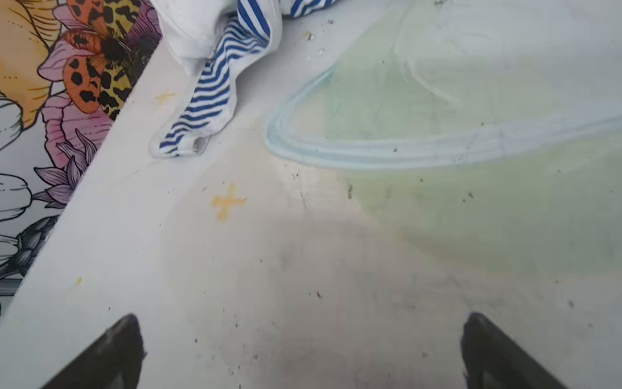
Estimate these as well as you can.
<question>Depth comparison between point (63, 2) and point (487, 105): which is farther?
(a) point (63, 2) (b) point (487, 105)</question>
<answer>a</answer>
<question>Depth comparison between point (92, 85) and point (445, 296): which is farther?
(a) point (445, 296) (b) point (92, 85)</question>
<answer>b</answer>
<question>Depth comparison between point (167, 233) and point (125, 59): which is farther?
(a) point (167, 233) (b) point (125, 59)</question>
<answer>b</answer>
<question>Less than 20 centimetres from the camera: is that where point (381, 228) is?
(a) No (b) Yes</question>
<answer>b</answer>
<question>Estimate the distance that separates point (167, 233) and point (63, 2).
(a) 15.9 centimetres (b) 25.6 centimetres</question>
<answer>b</answer>
